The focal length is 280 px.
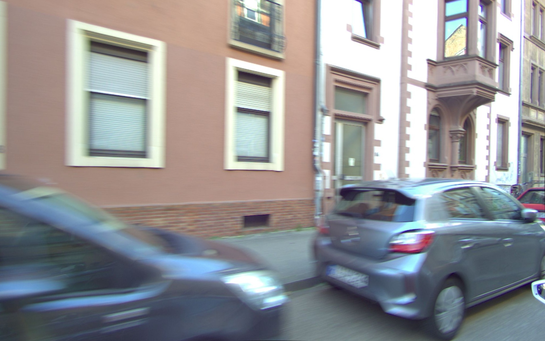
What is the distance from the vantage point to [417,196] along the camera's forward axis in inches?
109

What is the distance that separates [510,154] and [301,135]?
12.3 m

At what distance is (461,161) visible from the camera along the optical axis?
11159 mm

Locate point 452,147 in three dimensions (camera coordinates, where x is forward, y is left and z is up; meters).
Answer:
(10.10, -6.43, 0.86)

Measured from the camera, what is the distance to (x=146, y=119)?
5.17 metres

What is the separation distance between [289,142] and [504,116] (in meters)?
12.1

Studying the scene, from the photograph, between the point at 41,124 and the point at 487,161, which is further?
the point at 487,161

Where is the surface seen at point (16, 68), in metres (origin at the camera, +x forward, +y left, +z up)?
(4.17, 3.84, 1.49)

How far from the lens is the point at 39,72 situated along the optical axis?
4283mm

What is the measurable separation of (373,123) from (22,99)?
787 centimetres

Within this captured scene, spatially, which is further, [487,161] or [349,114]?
[487,161]

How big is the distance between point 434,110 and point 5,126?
11495 mm

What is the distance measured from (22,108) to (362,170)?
302 inches

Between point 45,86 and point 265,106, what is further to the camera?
point 265,106

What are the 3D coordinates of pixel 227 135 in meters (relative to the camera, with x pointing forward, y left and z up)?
(5.90, 0.99, 0.76)

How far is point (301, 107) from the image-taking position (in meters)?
6.87

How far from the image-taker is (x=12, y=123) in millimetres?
4149

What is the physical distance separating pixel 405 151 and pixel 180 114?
6894mm

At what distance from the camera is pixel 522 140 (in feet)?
47.6

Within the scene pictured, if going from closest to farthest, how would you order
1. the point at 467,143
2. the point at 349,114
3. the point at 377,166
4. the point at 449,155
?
the point at 349,114 < the point at 377,166 < the point at 449,155 < the point at 467,143

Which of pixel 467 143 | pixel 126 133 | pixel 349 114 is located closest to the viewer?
pixel 126 133

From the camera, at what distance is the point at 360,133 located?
8.40 m

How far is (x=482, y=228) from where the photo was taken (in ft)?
9.68
